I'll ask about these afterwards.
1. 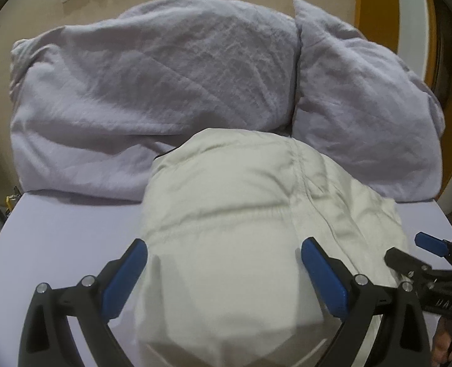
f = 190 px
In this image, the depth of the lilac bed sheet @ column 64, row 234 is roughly 21.5 centimeters.
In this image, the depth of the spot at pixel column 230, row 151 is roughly 16.5 centimeters.
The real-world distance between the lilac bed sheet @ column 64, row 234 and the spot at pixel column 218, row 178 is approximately 27.3 centimeters.
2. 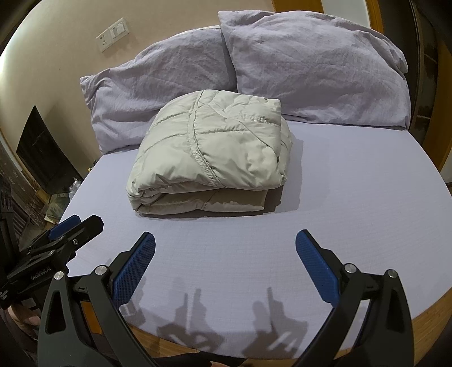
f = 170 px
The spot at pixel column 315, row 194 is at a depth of 26.2 centimeters.
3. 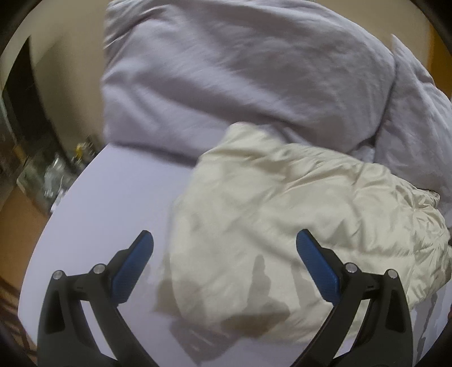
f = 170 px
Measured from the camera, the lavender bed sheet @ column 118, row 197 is 25.6 centimeters away.
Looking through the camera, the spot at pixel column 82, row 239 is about 19.9 centimeters away.
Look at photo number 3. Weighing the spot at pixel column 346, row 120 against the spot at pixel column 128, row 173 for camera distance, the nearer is the spot at pixel column 346, row 120.
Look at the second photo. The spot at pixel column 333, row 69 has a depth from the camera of 29.1 centimeters.
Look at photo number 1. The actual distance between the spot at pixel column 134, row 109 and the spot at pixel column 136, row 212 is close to 15.3 centimeters.
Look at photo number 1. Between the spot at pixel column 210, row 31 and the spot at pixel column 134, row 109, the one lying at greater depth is the spot at pixel column 134, row 109.
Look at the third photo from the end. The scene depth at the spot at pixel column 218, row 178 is 14.4 centimeters.
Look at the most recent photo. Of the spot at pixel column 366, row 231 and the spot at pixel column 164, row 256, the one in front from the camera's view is the spot at pixel column 366, row 231.
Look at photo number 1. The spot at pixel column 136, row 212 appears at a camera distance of 26.6 centimeters.
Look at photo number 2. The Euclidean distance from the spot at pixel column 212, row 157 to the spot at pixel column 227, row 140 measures 3.4 centimeters.
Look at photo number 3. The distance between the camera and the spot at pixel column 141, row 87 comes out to 23.3 centimeters.
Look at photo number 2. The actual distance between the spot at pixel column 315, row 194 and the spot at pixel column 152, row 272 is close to 29.2 centimeters.
